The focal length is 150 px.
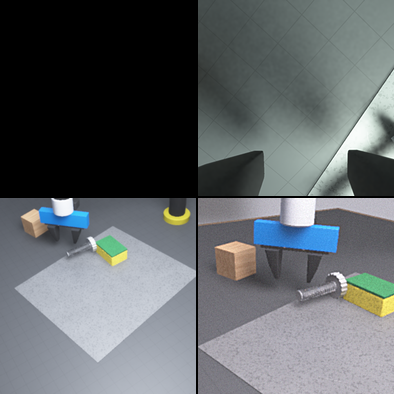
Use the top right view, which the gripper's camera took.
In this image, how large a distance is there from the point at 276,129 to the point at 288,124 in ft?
0.04

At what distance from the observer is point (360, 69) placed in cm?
11.0

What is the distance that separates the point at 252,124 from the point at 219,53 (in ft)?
0.20

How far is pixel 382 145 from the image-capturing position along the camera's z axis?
0.378ft

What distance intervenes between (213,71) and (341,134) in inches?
4.48

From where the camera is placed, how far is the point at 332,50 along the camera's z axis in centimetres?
11.0

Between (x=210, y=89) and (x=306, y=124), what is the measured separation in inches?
3.24

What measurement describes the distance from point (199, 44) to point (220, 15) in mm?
28

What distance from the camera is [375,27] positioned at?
0.10m

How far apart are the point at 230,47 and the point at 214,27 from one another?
19mm

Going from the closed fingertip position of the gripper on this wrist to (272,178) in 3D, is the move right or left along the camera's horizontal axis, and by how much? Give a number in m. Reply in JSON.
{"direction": "left", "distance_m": 0.026}

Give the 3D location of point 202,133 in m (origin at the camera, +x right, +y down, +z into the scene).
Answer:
(-0.078, 0.030, 0.128)

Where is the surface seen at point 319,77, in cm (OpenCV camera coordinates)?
(1.8, -1.6, 11.3)

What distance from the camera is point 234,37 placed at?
115 mm

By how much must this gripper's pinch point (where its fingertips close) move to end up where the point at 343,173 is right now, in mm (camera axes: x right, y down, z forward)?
(34, 22, 28)

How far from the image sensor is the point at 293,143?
4.83 inches

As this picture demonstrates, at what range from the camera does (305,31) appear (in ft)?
0.36

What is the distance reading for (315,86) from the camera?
11.5 cm

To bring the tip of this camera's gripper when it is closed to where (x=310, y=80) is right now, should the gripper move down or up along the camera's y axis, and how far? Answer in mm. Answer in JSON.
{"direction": "up", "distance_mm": 55}

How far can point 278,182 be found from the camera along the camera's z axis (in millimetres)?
129

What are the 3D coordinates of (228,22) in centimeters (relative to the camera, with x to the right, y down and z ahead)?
(-5.0, -5.7, 11.4)
